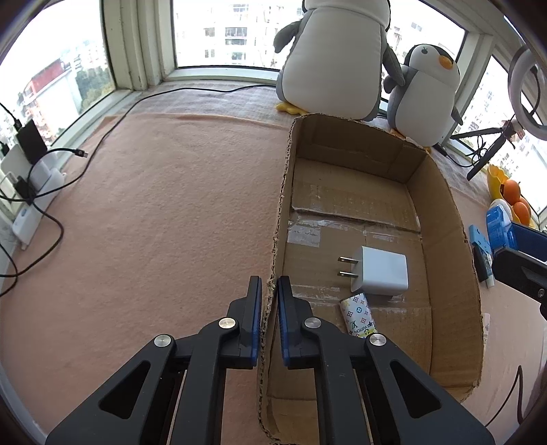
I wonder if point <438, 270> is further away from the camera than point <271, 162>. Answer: No
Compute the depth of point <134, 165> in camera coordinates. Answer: 0.220 metres
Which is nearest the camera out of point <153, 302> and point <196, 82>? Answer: Point <153, 302>
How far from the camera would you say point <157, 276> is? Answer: 0.156 metres
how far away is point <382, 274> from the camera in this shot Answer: 0.145 metres
